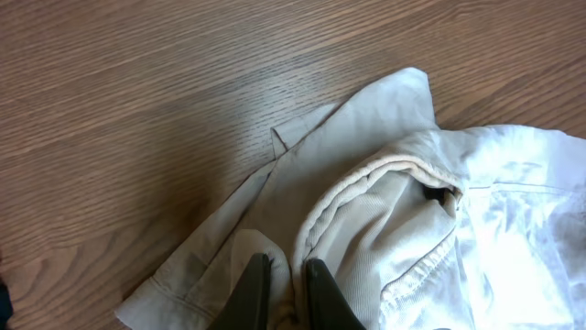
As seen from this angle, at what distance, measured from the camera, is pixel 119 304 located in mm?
269

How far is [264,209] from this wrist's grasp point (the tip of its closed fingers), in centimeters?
18.6

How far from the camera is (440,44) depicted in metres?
0.299

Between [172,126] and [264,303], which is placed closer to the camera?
[264,303]

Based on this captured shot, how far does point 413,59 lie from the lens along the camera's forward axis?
29.6 cm

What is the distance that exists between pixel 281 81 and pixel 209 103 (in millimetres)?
69

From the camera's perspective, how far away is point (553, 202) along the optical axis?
1.083 ft

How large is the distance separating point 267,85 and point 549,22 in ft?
1.025

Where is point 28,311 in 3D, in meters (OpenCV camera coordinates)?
(-0.232, 0.126, 0.257)

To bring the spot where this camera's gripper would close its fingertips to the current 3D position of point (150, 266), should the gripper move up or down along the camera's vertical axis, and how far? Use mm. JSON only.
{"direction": "down", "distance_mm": 58}

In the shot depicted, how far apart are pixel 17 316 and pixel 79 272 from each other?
0.198ft

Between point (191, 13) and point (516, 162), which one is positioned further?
point (516, 162)

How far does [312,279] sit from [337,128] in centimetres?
22.3

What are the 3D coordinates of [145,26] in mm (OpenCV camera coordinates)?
(-130, -121, 256)

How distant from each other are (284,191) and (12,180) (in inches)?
9.09

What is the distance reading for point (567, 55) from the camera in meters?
0.323

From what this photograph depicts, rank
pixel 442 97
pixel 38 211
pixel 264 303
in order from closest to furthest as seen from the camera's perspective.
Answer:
pixel 264 303, pixel 38 211, pixel 442 97

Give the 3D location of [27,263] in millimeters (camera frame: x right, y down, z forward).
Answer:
(-231, 84, 255)

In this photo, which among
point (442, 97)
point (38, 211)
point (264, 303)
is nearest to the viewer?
point (264, 303)

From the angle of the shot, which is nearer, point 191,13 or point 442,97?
point 191,13

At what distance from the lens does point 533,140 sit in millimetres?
323

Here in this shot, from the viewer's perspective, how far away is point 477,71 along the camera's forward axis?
30.8 cm

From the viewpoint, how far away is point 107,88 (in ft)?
0.836

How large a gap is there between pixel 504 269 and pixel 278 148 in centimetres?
27.6

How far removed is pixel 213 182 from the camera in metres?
0.274

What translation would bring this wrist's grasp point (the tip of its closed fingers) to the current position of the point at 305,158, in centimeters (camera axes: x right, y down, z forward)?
(1.1, -4.1, 18.8)

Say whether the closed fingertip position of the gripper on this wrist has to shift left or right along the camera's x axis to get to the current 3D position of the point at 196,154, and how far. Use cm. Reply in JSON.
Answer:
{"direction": "left", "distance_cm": 8.8}
